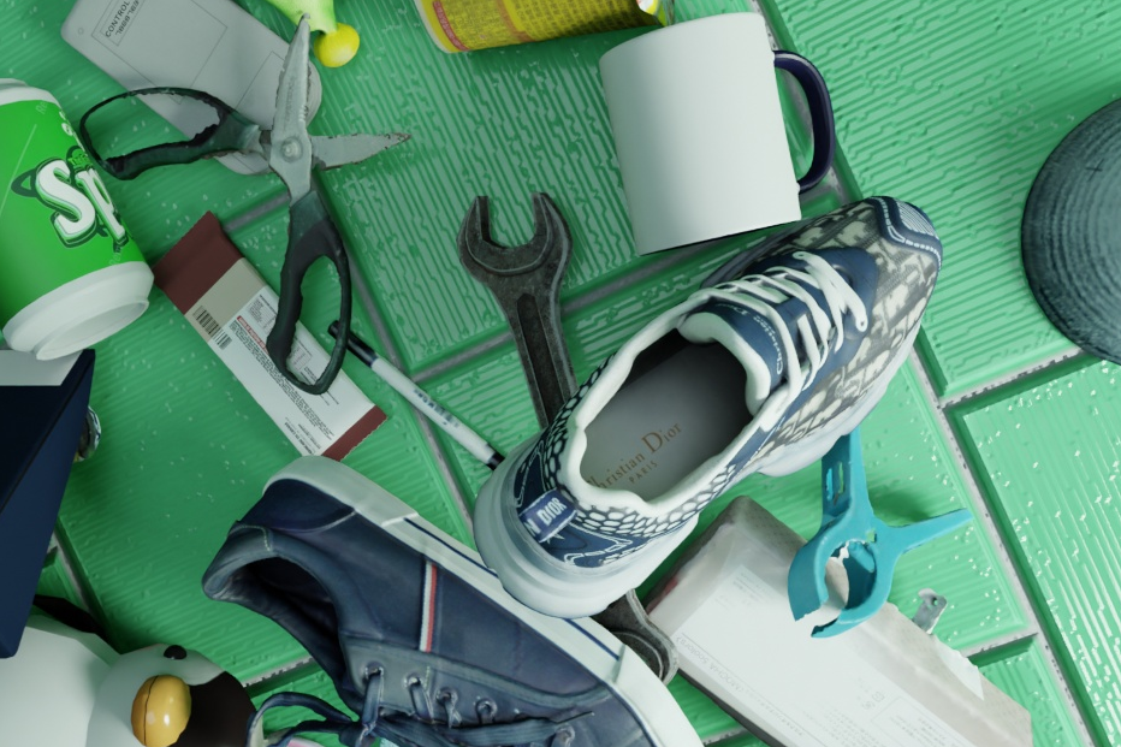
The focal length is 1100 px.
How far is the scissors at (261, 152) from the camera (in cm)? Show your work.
Edges: (98, 101), (336, 378)
Physical size parallel to the image plane ~ 20.1 cm
Size in pixels = sqrt((336 - 98)**2 + (378 - 101)**2) = 365 px
Distance = focal length * physical size / size in pixels = 1100 * 20.1 / 365 = 60.6 cm
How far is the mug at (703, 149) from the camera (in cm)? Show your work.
Edges: (615, 150), (830, 102)
Physical size parallel to the image plane ~ 10.7 cm
Size in pixels = sqrt((830 - 615)**2 + (150 - 102)**2) = 220 px
Distance = focal length * physical size / size in pixels = 1100 * 10.7 / 220 = 53.5 cm
